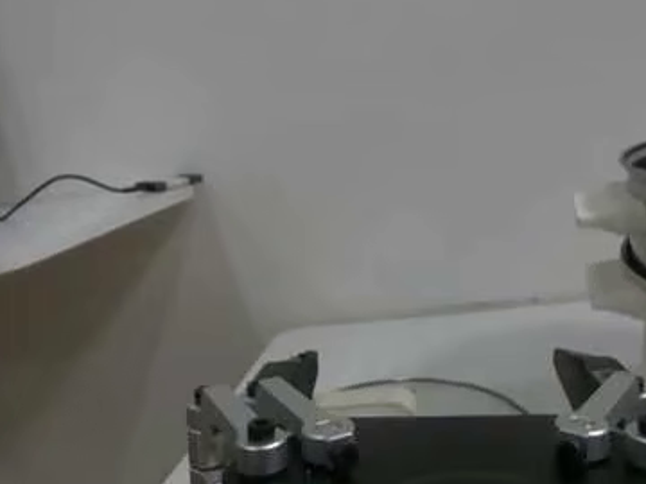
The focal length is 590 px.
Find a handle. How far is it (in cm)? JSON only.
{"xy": [611, 210], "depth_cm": 39.0}
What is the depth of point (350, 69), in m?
0.716
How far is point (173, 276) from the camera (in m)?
0.800
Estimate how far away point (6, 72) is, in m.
0.767
